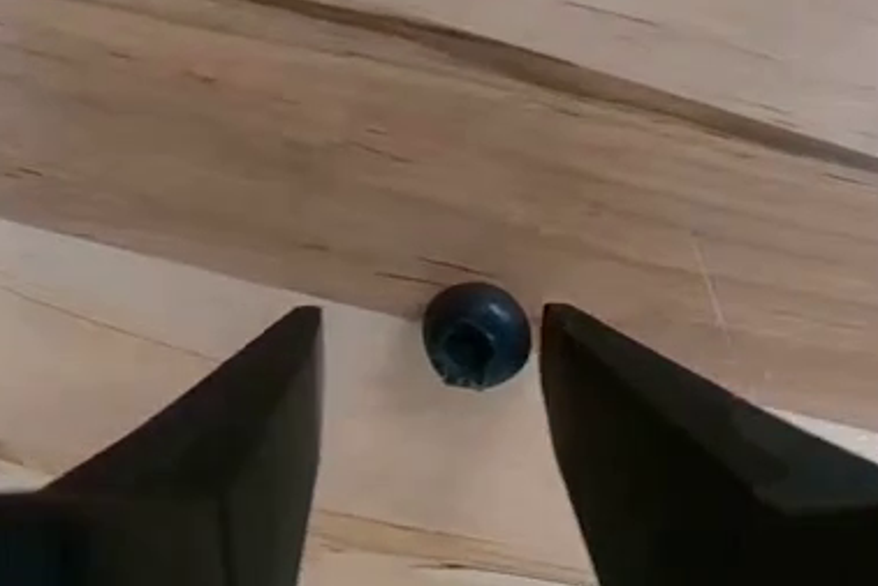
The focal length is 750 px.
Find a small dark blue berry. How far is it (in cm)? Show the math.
Pixel: (473, 334)
Opposite edges: (477, 283), (477, 390)
Apparent span = 390 - 283 = 107 px
Physical span ≈ 1.6 cm
Depth = focal length · physical span / apparent span = 750 · 1.6 / 107 = 11.2 cm
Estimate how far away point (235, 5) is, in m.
0.093
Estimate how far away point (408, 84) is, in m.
0.098
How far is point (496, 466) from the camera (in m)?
0.133
